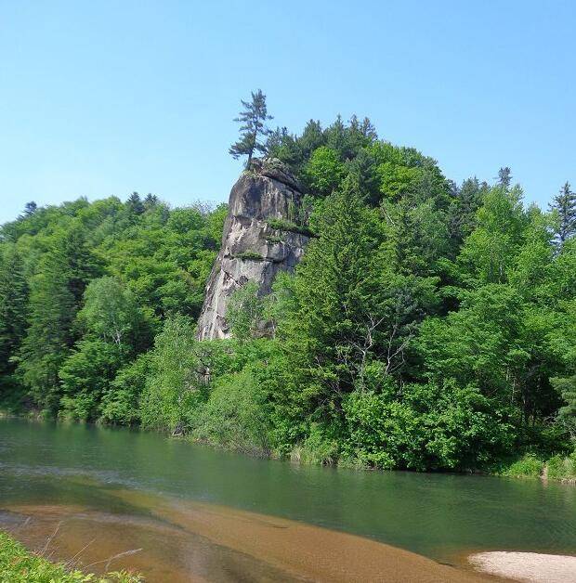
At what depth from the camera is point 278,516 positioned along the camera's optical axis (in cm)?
1941

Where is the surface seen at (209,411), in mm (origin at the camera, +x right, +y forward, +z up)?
(-5781, 41062, -8860)

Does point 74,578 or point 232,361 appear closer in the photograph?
point 74,578

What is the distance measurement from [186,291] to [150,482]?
45.4 m

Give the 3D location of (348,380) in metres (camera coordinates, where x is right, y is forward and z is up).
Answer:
(4.04, 37.06, -5.90)

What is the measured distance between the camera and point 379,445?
112 ft

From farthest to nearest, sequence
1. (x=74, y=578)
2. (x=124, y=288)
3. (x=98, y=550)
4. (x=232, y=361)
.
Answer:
(x=124, y=288) > (x=232, y=361) > (x=98, y=550) > (x=74, y=578)

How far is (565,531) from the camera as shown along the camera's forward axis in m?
19.8

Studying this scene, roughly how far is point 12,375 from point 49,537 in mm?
54108

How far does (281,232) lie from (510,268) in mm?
23219

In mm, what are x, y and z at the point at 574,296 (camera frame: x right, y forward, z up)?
(21685, 42188, -387)

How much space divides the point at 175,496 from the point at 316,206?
4446cm

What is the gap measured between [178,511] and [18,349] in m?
52.8

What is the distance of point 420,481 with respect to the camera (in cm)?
3012

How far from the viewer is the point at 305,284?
39375 mm

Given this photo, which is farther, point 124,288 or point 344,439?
point 124,288

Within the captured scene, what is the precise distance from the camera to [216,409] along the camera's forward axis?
132 feet

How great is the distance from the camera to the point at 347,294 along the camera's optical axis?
3653 cm

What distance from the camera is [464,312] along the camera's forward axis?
128ft

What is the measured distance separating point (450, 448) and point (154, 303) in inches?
1741

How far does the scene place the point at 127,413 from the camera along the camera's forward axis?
178ft

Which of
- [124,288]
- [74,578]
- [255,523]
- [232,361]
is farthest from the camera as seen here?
[124,288]

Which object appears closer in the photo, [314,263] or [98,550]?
[98,550]
